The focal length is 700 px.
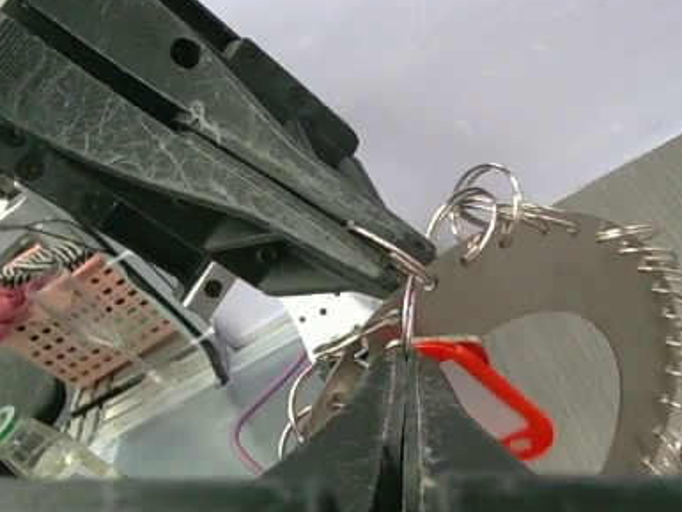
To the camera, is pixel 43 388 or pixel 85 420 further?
pixel 43 388

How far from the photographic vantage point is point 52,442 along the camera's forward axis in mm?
783

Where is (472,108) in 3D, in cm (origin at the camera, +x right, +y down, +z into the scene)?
(14.9, -16.6, 78.2)

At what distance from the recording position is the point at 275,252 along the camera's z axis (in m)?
0.21

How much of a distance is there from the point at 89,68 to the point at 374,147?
2.078ft

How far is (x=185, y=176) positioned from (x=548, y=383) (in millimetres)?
505

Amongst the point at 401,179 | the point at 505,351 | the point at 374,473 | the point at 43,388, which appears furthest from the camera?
the point at 43,388

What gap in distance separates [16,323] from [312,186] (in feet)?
2.99

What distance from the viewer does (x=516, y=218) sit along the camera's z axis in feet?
0.56

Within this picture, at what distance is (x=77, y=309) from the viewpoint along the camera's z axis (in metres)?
0.93

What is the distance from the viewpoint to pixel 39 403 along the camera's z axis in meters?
1.49

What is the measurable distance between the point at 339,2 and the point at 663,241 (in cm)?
40.1

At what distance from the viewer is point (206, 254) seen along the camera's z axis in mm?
216

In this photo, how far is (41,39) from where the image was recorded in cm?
18.3

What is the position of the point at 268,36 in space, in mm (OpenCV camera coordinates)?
(-72, -223, 730)

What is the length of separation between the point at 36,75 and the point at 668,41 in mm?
748

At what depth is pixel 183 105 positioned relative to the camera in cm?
17.8

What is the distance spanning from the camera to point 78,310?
0.93 m

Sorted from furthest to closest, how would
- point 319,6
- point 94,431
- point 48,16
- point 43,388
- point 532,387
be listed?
point 43,388
point 94,431
point 319,6
point 532,387
point 48,16

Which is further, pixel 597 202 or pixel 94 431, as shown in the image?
pixel 94 431

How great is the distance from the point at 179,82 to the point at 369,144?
63.1 cm

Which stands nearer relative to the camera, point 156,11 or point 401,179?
point 156,11

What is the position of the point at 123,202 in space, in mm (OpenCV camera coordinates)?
(-63, -15, 210)
